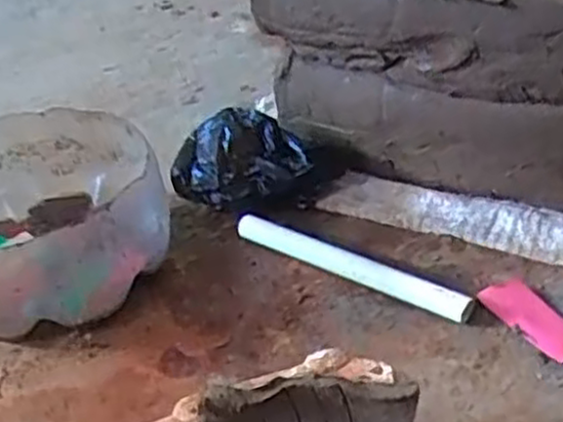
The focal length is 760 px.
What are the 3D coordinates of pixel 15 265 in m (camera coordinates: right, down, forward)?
(-0.219, 0.047, 0.658)

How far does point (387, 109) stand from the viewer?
0.809 metres

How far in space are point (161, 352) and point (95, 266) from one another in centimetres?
10.0

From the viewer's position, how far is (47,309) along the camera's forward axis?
0.700m

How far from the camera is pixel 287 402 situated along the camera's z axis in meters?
0.531

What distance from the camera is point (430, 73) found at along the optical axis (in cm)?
75.3

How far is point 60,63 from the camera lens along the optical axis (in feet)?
4.097

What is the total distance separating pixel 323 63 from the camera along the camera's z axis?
848mm

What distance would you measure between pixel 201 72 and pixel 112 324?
0.514 m

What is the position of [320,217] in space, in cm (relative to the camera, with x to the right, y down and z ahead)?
(4.4, 0.8, 84.4)

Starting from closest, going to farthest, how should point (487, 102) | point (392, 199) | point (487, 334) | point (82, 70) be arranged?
1. point (487, 334)
2. point (487, 102)
3. point (392, 199)
4. point (82, 70)

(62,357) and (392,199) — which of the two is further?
(392,199)

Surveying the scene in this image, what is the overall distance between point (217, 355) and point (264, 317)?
0.059 meters

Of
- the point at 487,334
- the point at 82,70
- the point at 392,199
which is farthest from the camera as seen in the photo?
the point at 82,70

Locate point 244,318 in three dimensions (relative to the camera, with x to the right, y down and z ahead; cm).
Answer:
(-3.4, 10.2, 72.6)

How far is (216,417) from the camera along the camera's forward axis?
52.7 cm

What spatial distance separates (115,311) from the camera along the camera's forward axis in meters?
0.740

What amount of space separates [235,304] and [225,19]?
2.381 feet

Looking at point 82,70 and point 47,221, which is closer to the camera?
point 47,221

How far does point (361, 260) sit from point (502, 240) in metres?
0.152

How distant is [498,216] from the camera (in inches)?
31.37

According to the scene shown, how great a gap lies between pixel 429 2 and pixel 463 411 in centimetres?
36.6
